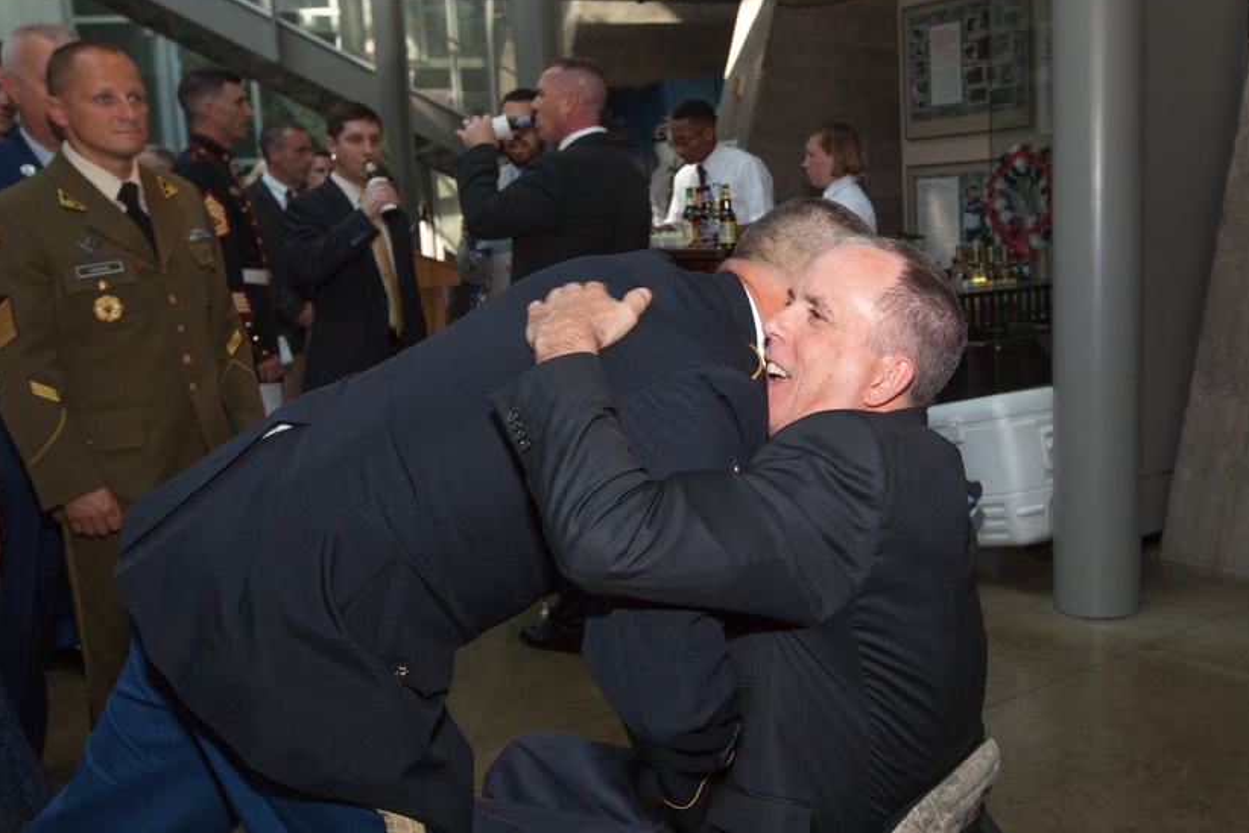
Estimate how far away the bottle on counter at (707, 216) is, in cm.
521.9
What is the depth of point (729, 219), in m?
5.117
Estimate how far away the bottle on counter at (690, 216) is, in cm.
538.1
